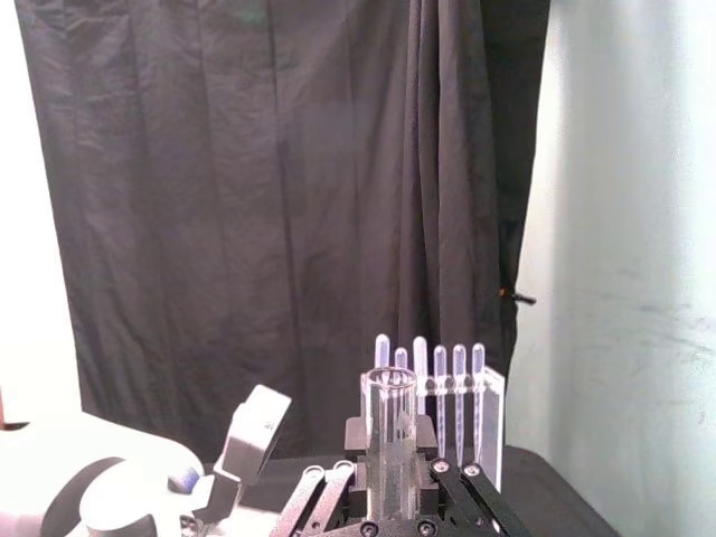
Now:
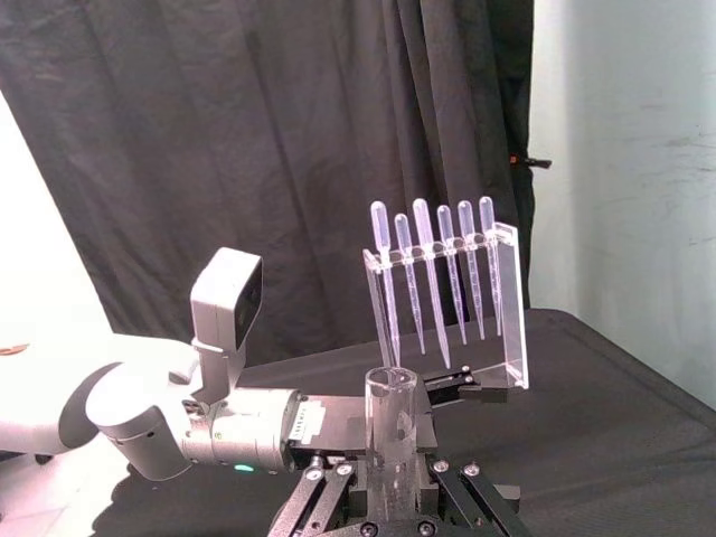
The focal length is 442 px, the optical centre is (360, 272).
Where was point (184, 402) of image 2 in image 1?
[181, 516]
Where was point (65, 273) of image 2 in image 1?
[48, 323]
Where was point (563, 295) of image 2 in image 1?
[535, 425]
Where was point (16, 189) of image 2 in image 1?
[25, 235]
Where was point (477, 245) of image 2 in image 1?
[466, 389]
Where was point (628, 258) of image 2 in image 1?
[599, 404]
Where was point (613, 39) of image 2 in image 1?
[598, 207]
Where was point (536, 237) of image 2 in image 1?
[515, 364]
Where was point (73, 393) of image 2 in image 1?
[67, 484]
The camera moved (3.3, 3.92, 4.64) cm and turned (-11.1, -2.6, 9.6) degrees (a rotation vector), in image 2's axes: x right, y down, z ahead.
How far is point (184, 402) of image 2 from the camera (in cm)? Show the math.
Same point in image 1: (181, 516)
Lens distortion: small
Corrected for the turn = (181, 516) rotated by (11.1, 2.6, -9.6) degrees = (250, 433)
Parallax in x = 250 - 184 = 66 px
Pixels from centre = 250 - 360 = -110 px
Depth = (focal length · move right - pixels from centre · move ahead) / parallax = (442 · 3.3 - (-110) · 4.64) / 66 = (1458.6 - (-510.4)) / 66 = 1969 / 66 = 29.8 cm
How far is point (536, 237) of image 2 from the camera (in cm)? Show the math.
Same point in image 1: (515, 364)
Lens distortion: small
Corrected for the turn = (515, 364) rotated by (11.1, 2.6, -9.6) degrees = (541, 250)
Parallax in y = 250 - 237 = 13 px
Pixels from centre = 250 - 272 = -22 px
Depth = (focal length · move down - pixels from centre · move ahead) / parallax = (442 · 3.92 - (-22) · 4.64) / 13 = (1732.64 - (-102.08)) / 13 = 1834.72 / 13 = 141.1 cm
